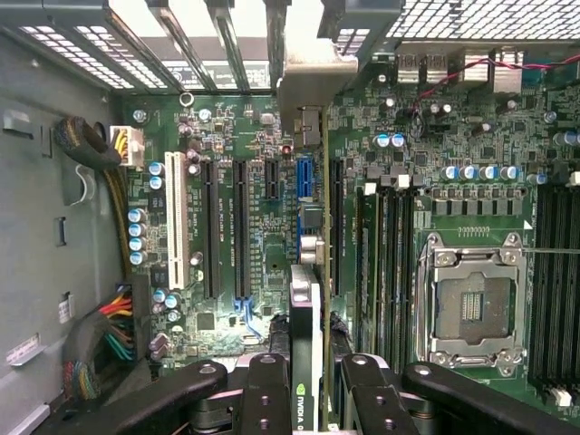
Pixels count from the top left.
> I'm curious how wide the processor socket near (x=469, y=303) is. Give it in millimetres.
About 78 millimetres.
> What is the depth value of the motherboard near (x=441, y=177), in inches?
About 9.3 inches.
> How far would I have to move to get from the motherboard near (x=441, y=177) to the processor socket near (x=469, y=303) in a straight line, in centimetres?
About 8.9 centimetres.
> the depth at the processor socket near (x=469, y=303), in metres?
About 0.243 metres.
